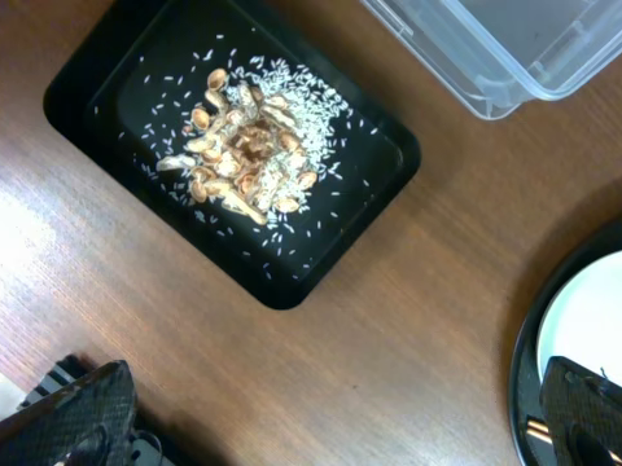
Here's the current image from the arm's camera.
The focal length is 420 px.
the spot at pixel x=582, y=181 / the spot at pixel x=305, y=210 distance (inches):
9.9
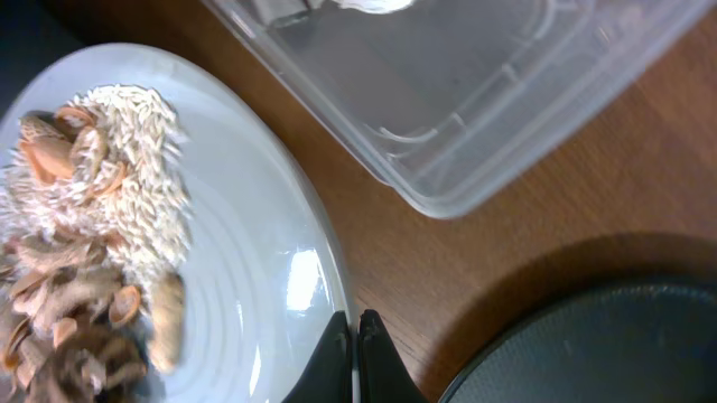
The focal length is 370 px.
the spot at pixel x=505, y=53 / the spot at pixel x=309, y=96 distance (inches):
5.4
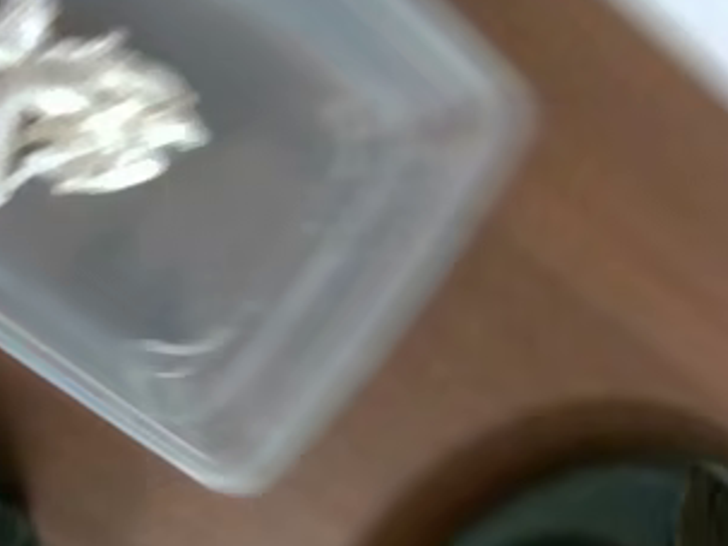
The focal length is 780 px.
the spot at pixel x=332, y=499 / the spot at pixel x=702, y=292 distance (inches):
9.5
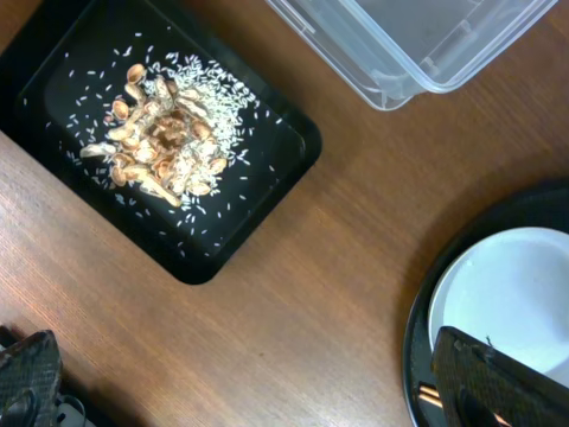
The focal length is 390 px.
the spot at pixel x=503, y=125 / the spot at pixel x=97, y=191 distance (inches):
16.0
